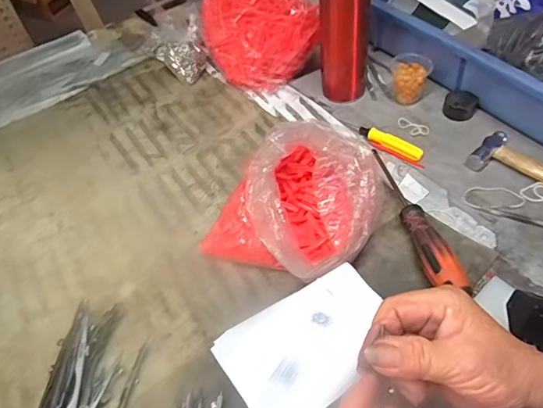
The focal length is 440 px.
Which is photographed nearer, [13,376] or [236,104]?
[13,376]

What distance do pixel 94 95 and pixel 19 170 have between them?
138 mm

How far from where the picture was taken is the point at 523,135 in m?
0.505

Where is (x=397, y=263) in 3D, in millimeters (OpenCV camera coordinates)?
(121, 57, 417)

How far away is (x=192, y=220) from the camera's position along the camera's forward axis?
0.480m

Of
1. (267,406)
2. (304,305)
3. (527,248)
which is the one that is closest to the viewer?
(267,406)

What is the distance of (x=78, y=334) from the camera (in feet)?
1.298

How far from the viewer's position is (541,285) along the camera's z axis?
15.28 inches

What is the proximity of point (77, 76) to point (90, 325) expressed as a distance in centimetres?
41.8

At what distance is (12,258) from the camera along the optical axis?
474mm

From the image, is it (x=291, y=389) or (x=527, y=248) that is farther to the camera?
(x=527, y=248)

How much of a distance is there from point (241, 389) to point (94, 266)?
0.731 feet

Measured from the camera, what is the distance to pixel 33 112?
616 millimetres

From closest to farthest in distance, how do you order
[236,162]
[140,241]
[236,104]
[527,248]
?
[527,248], [140,241], [236,162], [236,104]

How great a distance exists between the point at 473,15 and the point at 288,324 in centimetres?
45.8

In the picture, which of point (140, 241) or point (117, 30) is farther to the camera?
point (117, 30)

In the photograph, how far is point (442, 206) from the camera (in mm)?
459

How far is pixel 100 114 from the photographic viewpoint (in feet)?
1.956

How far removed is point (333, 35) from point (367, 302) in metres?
0.333

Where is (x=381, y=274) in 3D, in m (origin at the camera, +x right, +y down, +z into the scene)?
(0.103, 0.066, 0.410)

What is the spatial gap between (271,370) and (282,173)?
0.671ft

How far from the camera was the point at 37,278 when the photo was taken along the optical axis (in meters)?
0.459

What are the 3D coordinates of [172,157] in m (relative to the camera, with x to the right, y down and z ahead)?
(-0.118, -0.056, 0.542)
